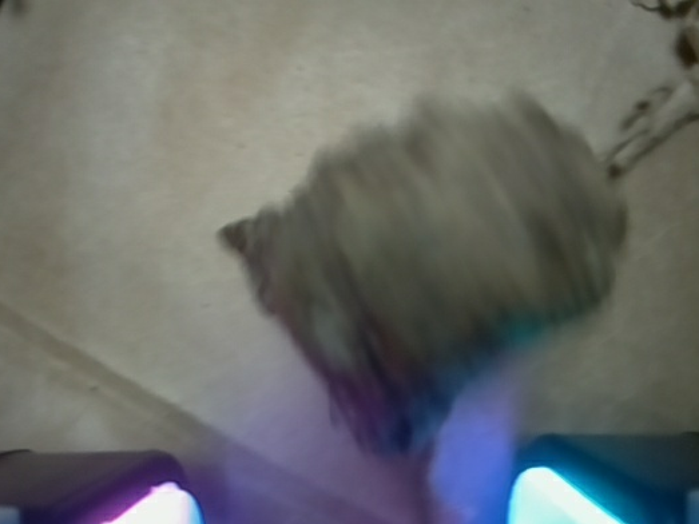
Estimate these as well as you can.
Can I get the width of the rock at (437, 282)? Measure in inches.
2.0

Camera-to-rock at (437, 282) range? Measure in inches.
2.5

